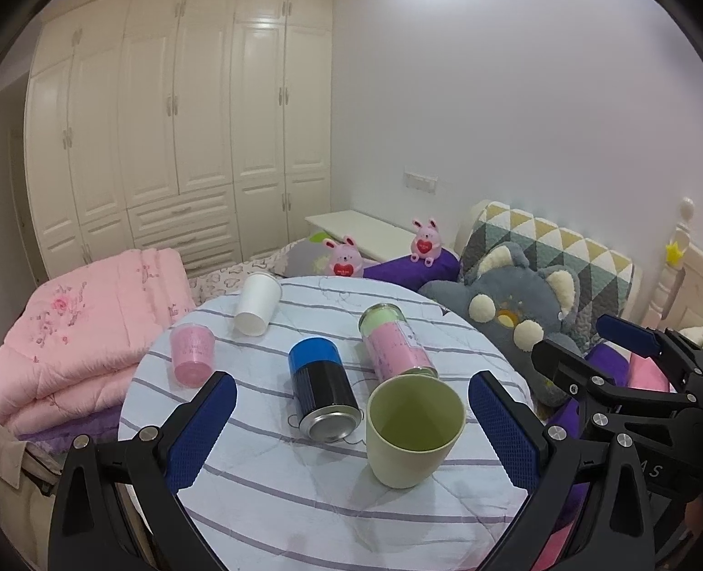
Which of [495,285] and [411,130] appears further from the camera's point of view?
[411,130]

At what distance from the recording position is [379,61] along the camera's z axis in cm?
132.5

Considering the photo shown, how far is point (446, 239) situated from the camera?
1391 millimetres

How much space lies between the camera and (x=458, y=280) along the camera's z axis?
3.389 feet

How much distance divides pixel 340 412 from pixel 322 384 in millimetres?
34

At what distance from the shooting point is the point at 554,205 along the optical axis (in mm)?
856

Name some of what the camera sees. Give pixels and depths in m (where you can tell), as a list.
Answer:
- blue cap [313,354]: 0.303 m
- white paper cup [257,302]: 0.407 m
- small translucent pink plastic cup [192,355]: 0.300 m
- folded pink quilt [79,329]
- light green lid [381,318]: 0.363 m
- pale green plastic cup [414,430]: 0.244 m

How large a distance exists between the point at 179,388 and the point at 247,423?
11.5cm

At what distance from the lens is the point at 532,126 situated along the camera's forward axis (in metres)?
0.815

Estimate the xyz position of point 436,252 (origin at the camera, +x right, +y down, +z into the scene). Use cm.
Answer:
(30.9, -12.0, 98.5)

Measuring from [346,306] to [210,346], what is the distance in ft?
0.789

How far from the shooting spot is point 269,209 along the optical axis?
1975 millimetres

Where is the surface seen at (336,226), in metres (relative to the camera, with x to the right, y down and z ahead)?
(-0.093, -0.357, 1.670)

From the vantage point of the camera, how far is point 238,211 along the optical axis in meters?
1.840

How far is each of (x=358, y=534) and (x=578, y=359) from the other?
22.0cm

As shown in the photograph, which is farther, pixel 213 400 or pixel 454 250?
pixel 454 250

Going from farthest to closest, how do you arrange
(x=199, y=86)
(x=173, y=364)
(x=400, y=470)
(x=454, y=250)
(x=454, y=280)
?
(x=199, y=86) > (x=454, y=250) > (x=454, y=280) > (x=173, y=364) > (x=400, y=470)

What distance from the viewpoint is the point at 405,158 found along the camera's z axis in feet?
4.788
